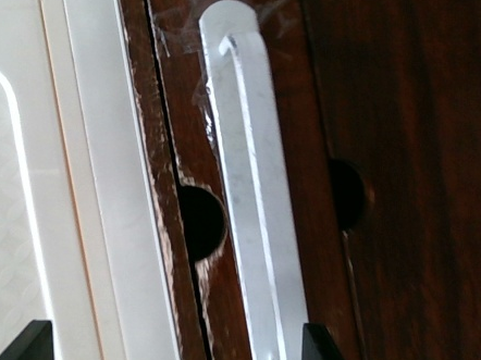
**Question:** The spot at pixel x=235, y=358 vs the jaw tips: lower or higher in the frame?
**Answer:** lower

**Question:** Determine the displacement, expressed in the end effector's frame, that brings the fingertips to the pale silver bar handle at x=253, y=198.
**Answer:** 3.6 cm right, 3.1 cm up, 5.3 cm forward

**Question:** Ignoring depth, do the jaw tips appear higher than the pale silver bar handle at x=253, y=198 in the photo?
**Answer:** no

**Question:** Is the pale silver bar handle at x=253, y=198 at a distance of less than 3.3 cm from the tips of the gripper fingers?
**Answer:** no

